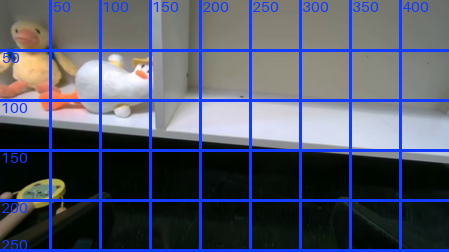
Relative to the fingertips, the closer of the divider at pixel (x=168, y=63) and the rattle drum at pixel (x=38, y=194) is the divider.
